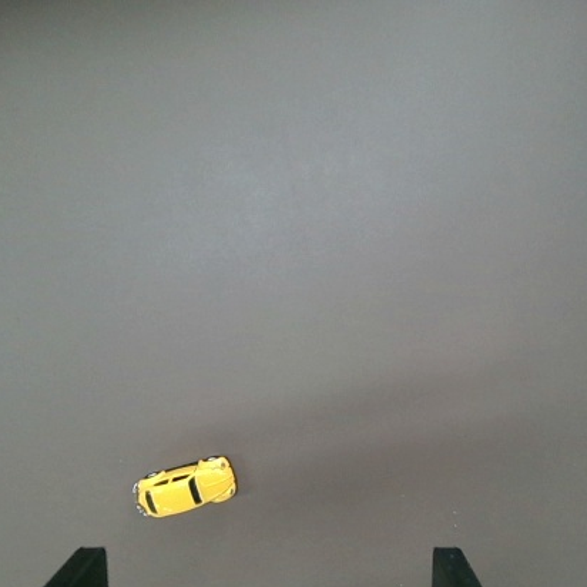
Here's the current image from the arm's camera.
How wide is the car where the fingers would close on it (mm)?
47
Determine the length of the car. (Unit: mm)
109
